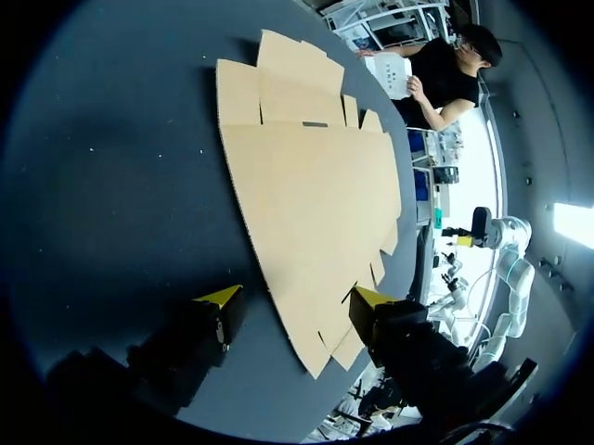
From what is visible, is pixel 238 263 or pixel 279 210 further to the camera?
pixel 279 210

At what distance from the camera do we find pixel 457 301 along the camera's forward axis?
3.472 ft

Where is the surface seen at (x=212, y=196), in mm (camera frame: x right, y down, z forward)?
(-48, -12, 100)

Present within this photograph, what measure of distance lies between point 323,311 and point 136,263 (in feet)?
0.54

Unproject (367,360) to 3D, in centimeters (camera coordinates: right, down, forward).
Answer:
(14.1, 29.3, 30.7)

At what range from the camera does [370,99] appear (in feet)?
1.06

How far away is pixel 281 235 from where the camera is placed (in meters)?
0.14

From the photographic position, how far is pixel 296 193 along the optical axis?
0.491ft

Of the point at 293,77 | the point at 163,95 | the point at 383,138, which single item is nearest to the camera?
the point at 163,95

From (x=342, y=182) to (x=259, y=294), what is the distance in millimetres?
144

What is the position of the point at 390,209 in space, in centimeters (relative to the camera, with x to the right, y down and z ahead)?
(17.8, -1.6, 35.3)

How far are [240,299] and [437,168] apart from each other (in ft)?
15.11

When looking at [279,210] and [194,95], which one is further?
[279,210]

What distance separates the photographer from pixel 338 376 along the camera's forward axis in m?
0.21

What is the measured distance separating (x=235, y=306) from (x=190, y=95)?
12.0 centimetres

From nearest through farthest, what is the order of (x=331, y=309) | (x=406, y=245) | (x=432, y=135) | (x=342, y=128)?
(x=331, y=309), (x=342, y=128), (x=406, y=245), (x=432, y=135)

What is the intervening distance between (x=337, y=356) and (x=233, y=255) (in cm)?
20.3

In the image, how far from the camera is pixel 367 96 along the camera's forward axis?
309mm

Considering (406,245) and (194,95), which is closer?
(194,95)

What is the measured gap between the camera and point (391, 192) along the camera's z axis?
14.25 inches

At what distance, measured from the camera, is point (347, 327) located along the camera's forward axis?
8.67 inches

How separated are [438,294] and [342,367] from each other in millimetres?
4767

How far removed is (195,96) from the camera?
0.09m
